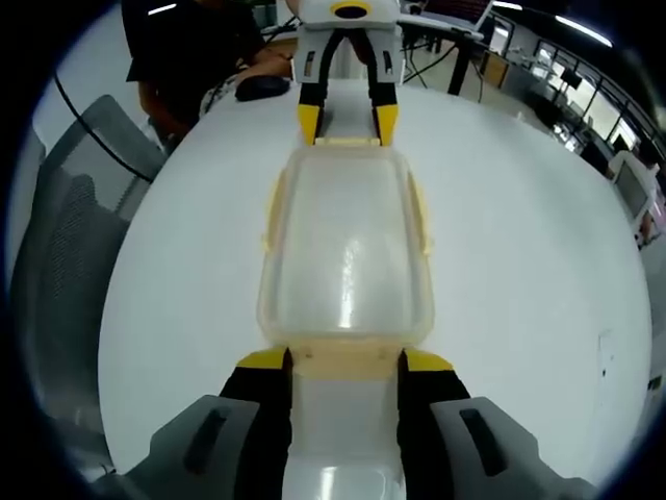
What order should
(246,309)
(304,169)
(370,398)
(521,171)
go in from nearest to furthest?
(370,398) < (246,309) < (304,169) < (521,171)

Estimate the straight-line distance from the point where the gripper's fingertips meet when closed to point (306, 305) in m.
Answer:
0.041

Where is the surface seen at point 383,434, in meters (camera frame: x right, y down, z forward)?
(0.024, 0.107, 0.096)

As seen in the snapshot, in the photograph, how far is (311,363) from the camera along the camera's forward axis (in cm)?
11.0

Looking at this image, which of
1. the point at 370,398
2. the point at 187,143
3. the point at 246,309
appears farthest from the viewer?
the point at 187,143

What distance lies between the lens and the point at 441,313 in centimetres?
13.1

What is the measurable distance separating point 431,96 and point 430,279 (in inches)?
13.29

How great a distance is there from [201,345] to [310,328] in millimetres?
80

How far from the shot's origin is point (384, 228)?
152 mm

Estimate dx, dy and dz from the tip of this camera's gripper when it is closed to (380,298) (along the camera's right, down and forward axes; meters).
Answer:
(0.011, -0.028, 0.003)

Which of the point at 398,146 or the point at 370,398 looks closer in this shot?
the point at 370,398

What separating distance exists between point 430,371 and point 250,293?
0.117 meters

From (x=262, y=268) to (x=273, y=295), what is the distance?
23mm

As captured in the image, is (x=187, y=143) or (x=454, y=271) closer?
(x=454, y=271)

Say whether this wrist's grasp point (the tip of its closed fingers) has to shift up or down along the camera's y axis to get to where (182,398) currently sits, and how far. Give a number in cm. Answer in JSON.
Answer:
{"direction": "down", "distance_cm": 4.7}

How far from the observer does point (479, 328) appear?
4.89 inches

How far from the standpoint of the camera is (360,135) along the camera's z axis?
21.3 centimetres

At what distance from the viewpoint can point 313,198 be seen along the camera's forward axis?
0.164 metres

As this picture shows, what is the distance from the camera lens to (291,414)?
10.2 centimetres

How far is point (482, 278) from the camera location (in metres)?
0.141

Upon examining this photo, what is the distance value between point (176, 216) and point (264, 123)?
0.517 feet

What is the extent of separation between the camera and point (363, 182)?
172mm

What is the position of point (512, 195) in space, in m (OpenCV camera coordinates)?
(0.185, -0.064, 0.182)

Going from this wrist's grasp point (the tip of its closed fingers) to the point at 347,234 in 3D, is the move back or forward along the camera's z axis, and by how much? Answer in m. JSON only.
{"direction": "forward", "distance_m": 0.022}

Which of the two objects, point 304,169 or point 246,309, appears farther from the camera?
point 304,169

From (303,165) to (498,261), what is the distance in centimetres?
18.5

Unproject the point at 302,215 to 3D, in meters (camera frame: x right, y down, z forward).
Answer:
(-0.029, -0.028, 0.157)
